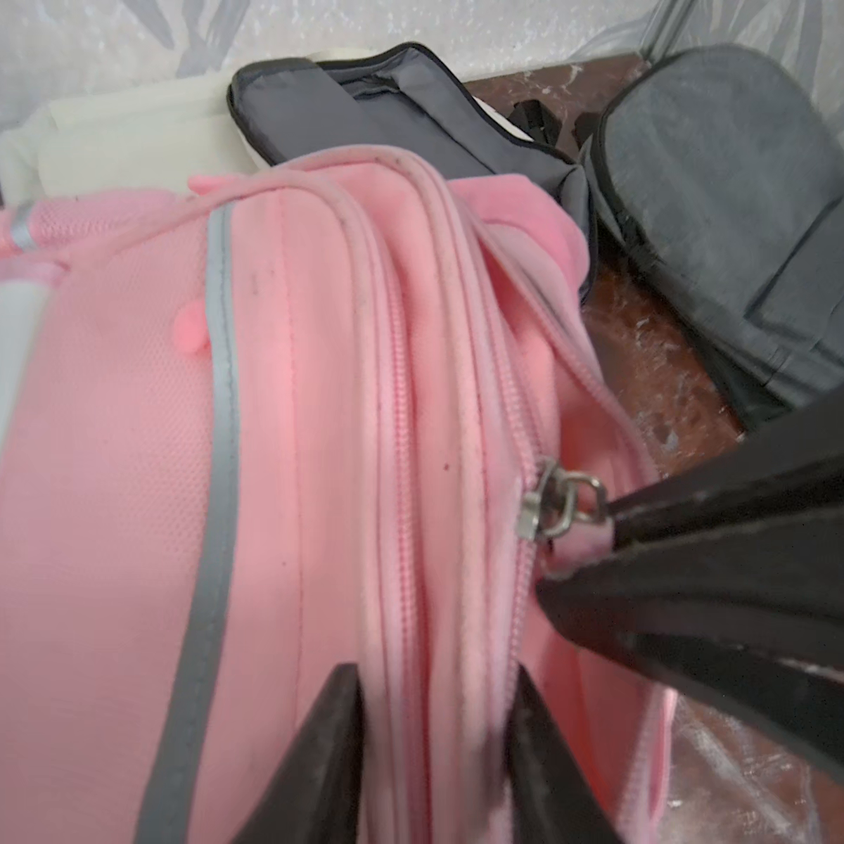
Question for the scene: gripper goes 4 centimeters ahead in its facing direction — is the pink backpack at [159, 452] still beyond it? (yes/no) yes
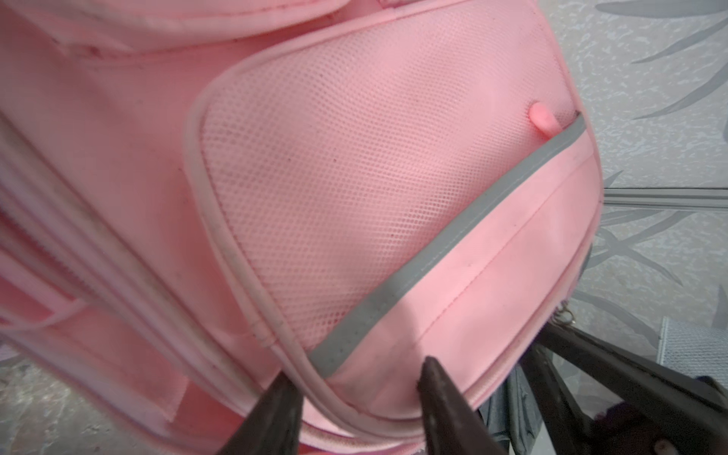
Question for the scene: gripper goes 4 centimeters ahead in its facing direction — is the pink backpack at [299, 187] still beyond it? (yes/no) no
